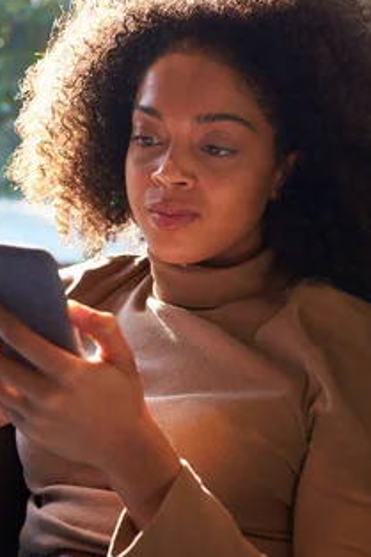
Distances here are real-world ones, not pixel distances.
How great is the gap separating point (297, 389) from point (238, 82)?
338 millimetres

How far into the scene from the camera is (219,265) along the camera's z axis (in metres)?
1.17

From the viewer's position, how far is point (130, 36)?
4.15ft

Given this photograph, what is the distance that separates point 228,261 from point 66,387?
0.40 meters

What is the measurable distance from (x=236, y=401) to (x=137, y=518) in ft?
0.72

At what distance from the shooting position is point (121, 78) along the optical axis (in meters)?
1.30

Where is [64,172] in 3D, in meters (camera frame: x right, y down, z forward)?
(-0.16, -0.14, 1.38)

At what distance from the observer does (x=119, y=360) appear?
2.74 ft

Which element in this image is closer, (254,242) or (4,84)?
(254,242)

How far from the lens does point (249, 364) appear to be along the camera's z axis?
3.45 feet

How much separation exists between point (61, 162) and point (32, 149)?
2.3 inches

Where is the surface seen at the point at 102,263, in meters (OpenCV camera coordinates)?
(-0.10, -0.02, 1.29)

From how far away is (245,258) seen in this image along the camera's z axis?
118cm

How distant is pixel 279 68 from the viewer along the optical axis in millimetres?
1143

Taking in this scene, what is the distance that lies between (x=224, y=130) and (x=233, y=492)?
1.23 ft

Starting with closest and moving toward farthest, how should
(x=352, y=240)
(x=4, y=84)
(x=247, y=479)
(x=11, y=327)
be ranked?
(x=11, y=327) < (x=247, y=479) < (x=352, y=240) < (x=4, y=84)

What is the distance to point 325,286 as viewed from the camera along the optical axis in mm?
1108

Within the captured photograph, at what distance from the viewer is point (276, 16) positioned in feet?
3.83

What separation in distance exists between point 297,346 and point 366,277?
0.58 ft

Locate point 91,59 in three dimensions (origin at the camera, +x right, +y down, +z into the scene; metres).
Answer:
(-0.12, -0.27, 1.33)

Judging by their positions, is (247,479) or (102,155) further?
(102,155)

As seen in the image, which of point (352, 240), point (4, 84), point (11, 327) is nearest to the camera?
point (11, 327)

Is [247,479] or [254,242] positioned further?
[254,242]
